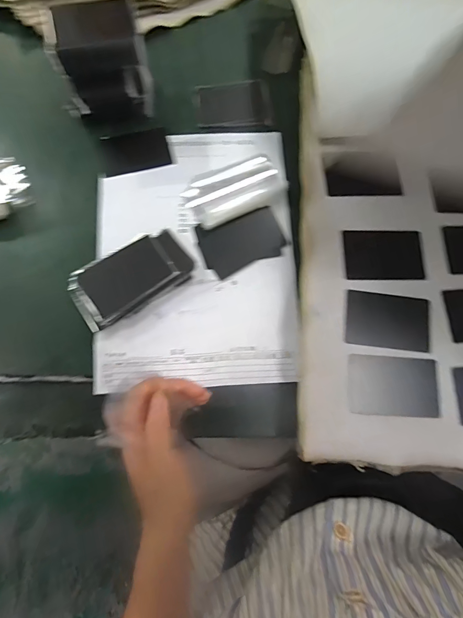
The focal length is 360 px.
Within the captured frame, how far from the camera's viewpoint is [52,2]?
1.413 ft

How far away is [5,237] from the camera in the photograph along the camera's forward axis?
0.393 m

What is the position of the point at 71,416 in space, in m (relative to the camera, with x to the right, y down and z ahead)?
(-0.160, 0.107, 0.362)

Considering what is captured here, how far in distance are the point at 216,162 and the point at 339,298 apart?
21.7 centimetres

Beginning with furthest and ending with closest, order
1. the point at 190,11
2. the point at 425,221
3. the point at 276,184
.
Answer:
the point at 190,11, the point at 276,184, the point at 425,221

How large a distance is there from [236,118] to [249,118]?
16 millimetres

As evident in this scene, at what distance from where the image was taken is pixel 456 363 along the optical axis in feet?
1.115

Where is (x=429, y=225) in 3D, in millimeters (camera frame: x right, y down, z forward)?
(206, -87, 374)

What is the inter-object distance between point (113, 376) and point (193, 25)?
45.9cm

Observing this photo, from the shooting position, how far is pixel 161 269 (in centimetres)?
37.0

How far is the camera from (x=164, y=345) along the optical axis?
14.42 inches

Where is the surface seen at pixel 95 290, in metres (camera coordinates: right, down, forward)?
(-0.133, -0.018, 0.355)

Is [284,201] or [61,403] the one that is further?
[284,201]

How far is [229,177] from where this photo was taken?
0.419 meters

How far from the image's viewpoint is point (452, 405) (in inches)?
13.12

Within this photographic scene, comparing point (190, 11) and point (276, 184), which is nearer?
point (276, 184)

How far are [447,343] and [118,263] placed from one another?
13.02 inches

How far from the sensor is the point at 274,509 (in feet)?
1.480

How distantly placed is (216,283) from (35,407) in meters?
0.220

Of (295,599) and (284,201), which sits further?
(284,201)

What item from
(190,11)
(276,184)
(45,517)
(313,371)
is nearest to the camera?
(313,371)

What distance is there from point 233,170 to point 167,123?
0.100m

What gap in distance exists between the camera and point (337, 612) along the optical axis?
249 mm
